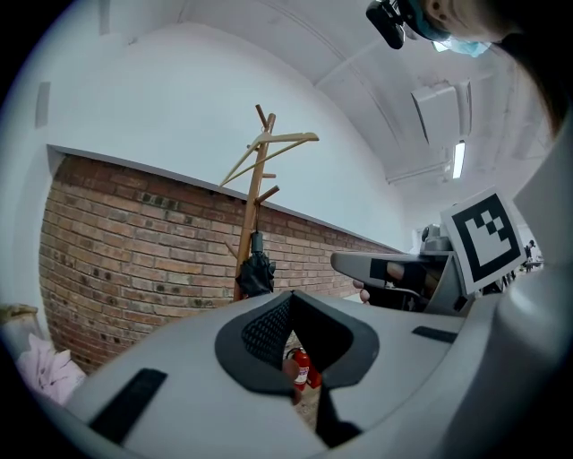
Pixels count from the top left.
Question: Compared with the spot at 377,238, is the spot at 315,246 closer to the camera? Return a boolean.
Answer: true

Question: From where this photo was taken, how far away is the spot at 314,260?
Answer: around 1.059 meters

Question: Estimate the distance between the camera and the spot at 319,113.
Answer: around 1.131 meters

